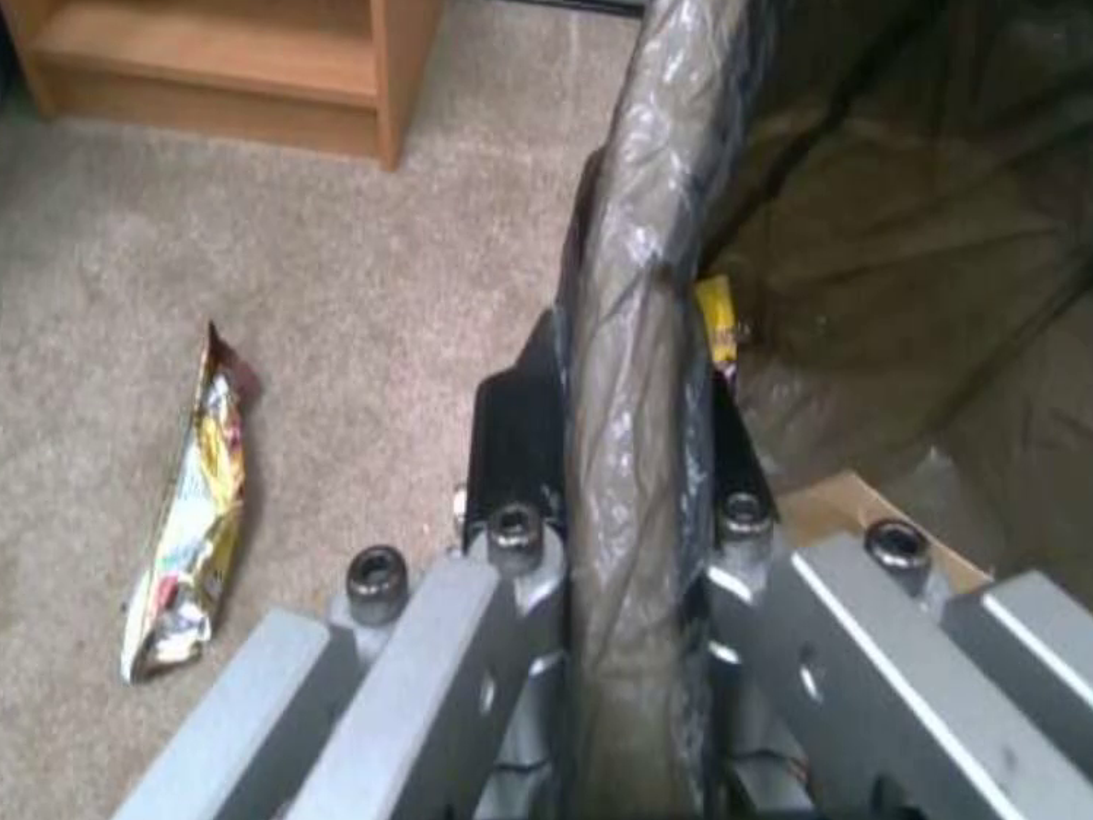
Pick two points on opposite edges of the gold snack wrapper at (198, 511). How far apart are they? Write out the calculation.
Real span ≈ 6.0 cm
Endpoints: (165, 502), (241, 524)
Span in pixels = sqrt((241 - 165)^2 + (524 - 502)^2) = 79 px
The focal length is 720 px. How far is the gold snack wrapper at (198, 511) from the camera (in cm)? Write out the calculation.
Distance from the camera = focal length * real span / span in pixels = 720 * 6.0 / 79 = 54.7 cm
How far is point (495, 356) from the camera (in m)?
0.66
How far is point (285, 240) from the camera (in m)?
0.73
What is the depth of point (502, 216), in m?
0.76
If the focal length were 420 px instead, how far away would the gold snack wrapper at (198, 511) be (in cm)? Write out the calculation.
Distance from the camera = focal length * real span / span in pixels = 420 * 6.0 / 79 = 31.9 cm
